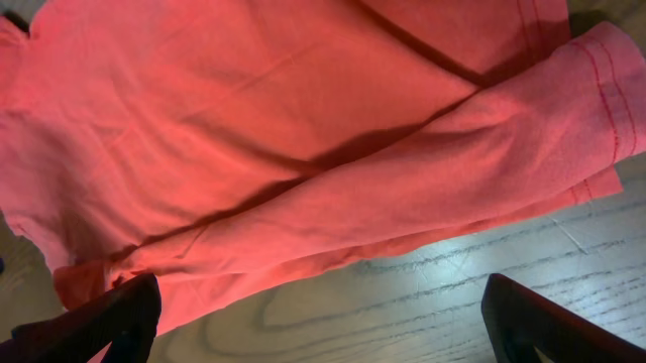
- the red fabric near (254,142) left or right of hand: left
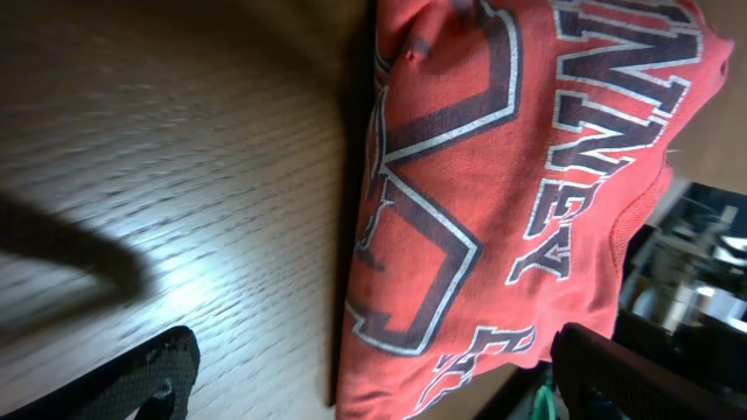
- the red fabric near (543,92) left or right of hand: right
